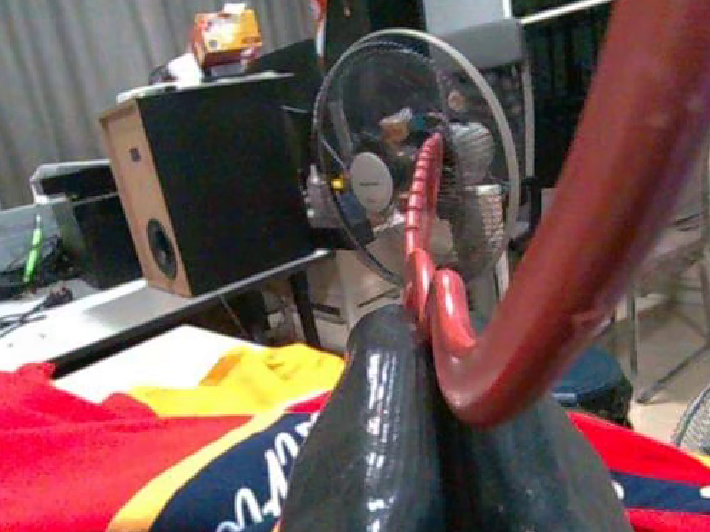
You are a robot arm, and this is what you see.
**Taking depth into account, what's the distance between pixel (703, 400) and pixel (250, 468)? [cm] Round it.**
88 centimetres

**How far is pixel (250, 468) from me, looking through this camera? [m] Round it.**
0.33 metres

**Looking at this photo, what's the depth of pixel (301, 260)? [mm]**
1168 millimetres

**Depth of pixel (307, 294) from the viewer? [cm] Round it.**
121 centimetres

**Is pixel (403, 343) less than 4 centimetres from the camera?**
No

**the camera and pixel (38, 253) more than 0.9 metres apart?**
Yes

